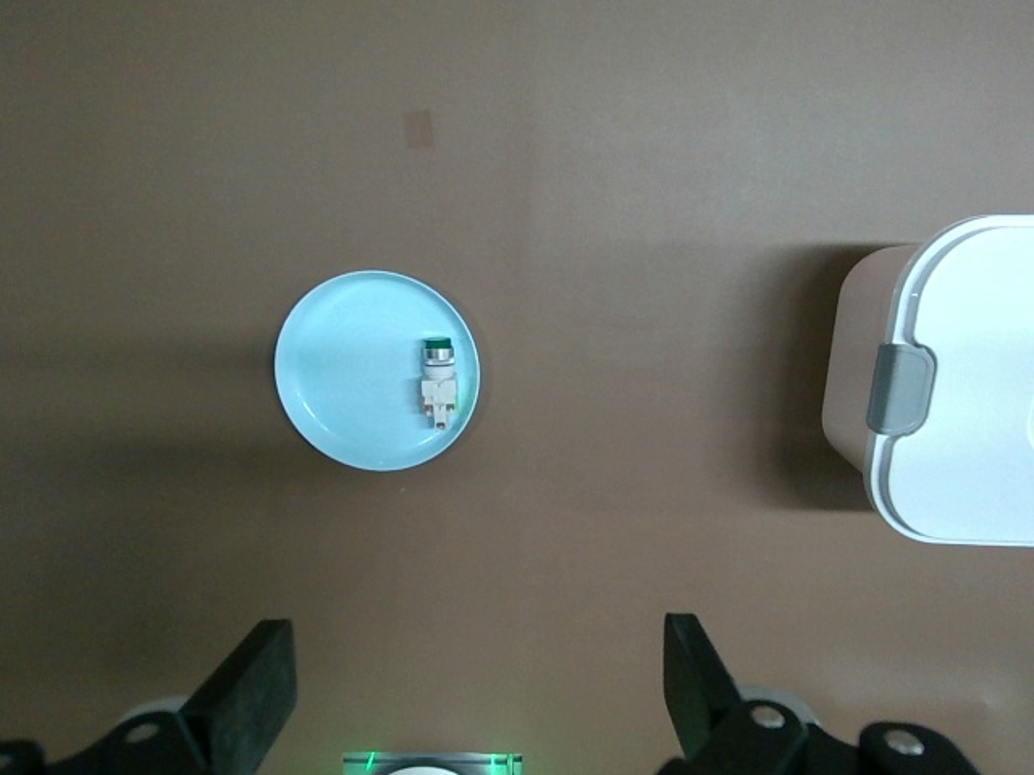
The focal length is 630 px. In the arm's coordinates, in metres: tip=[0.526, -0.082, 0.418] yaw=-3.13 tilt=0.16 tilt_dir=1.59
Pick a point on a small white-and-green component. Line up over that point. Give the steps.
Small white-and-green component: at (440, 386)
Spot straight below the gripper: (509, 345)
Gap right in the picture ≈ -0.061 m
Gap up in the picture ≈ -0.029 m
Picture right, in the arm's axes = (cos(yaw), sin(yaw)) = (cos(-3.13), sin(-3.13)) = (-1.000, -0.012)
Picture up, in the arm's axes = (-sin(yaw), cos(yaw)) = (0.012, -1.000)
Move = gap right * picture right + gap up * picture up = -0.061 * (-1.000, -0.012) + (-0.029) * (0.012, -1.000) = (0.061, 0.030) m
New position = tip + move = (0.526, -0.082) + (0.061, 0.030) = (0.587, -0.052) m
Distance to move = sqrt(0.061^2 + 0.030^2) = 0.068 m
Lined up before the move (within 0.02 m)? 0.068 >= 0.02, so no
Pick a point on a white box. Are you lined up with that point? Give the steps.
White box: at (970, 406)
Spot straight below the gripper: (509, 345)
Gap right in the picture ≈ 0.329 m
Gap up in the picture ≈ -0.024 m
Picture right, in the arm's axes = (cos(yaw), sin(yaw)) = (cos(-3.13), sin(-3.13)) = (-1.000, -0.012)
Picture up, in the arm's axes = (-sin(yaw), cos(yaw)) = (0.012, -1.000)
Move = gap right * picture right + gap up * picture up = 0.329 * (-1.000, -0.012) + (-0.024) * (0.012, -1.000) = (-0.329, 0.020) m
New position = tip + move = (0.526, -0.082) + (-0.329, 0.020) = (0.197, -0.062) m
Distance to move = sqrt((-0.329)^2 + 0.020^2) = 0.330 m
Lined up (within 0.02 m)? 0.330 >= 0.02, so no
